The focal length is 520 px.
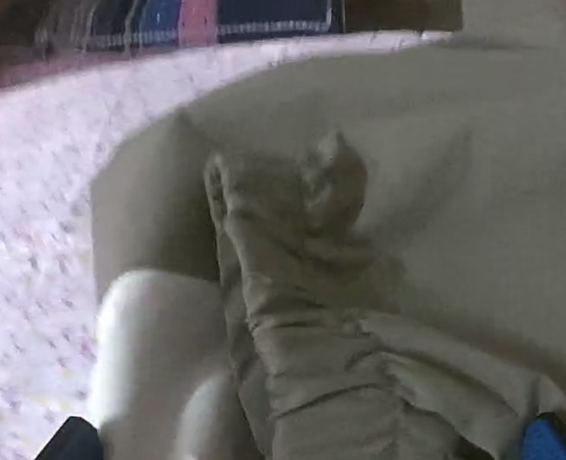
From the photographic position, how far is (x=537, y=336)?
0.116 meters

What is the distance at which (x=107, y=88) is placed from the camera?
323 millimetres

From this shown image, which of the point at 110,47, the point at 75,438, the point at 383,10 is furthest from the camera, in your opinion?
the point at 383,10

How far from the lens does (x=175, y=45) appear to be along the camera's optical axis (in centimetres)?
106.4

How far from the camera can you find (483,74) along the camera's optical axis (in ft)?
0.601

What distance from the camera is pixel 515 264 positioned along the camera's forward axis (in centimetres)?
13.0

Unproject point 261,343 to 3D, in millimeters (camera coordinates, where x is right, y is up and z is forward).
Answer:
(-5, -25, 112)

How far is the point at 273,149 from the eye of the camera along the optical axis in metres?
0.164

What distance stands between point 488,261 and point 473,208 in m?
0.018

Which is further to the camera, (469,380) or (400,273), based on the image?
(400,273)

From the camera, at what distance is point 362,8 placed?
214.0 centimetres

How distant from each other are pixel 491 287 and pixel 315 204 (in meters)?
0.053

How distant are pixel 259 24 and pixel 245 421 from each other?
102.4 centimetres

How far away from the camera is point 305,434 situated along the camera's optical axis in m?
0.100

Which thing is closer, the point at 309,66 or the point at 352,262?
the point at 352,262

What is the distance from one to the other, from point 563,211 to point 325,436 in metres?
0.093

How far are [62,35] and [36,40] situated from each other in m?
0.077

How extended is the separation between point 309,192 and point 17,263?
0.147m

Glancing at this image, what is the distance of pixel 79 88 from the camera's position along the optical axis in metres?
0.334

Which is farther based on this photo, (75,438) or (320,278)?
(320,278)

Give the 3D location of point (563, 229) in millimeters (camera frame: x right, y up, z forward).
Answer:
(78, 2, 132)

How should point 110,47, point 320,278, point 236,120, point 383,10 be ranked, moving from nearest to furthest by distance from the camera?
point 320,278, point 236,120, point 110,47, point 383,10

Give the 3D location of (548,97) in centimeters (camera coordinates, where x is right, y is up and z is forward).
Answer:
(9.0, 4.8, 16.0)
